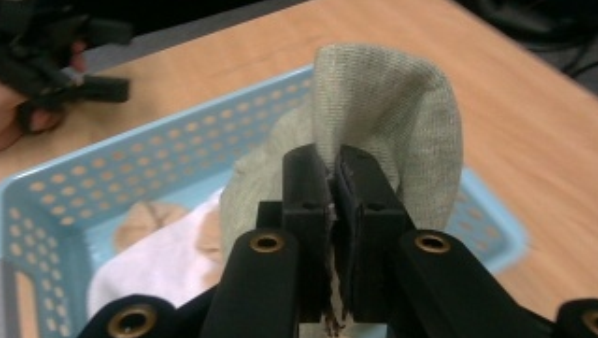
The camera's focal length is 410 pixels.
What is the true 3D distance from pixel (118, 267) to the sock at (398, 114)? Use inches.
Answer: 10.1 inches
i need the depth for the sock at (398, 114)
Use inches.
Answer: 4.3 inches
Which is nearer to the camera, would you say: pixel (391, 42) or pixel (118, 267)?
Answer: Pixel (118, 267)
Which is the more distant of pixel (51, 337) and pixel (369, 187)?
Answer: Pixel (51, 337)
Now find how far pixel (481, 14) is from pixel (391, 42). Use inches.
Answer: 45.0 inches
